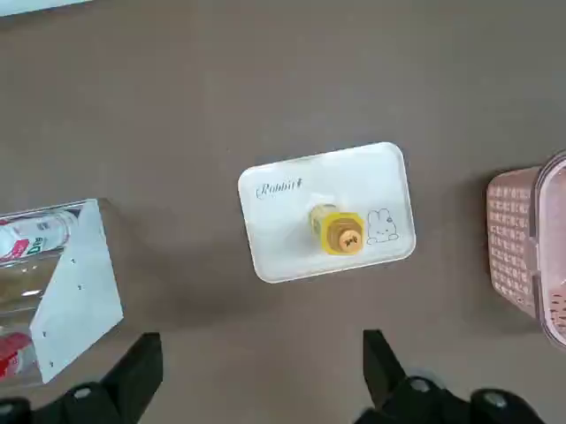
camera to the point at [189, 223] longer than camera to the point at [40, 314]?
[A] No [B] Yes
B
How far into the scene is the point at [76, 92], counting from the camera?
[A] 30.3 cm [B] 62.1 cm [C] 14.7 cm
B
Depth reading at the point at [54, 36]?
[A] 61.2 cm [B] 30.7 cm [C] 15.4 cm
A
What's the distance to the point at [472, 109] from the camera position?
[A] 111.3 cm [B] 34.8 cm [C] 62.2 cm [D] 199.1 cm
C
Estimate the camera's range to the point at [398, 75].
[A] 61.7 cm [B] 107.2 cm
A
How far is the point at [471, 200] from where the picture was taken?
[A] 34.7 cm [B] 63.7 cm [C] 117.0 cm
B
